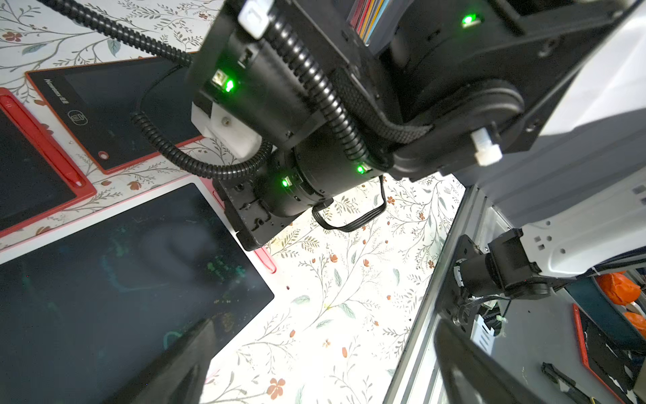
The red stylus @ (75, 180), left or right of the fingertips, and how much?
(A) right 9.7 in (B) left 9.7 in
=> B
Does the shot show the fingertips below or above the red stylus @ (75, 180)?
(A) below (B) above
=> A
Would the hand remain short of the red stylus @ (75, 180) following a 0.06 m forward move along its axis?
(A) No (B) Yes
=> B
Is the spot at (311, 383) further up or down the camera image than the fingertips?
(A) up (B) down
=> B
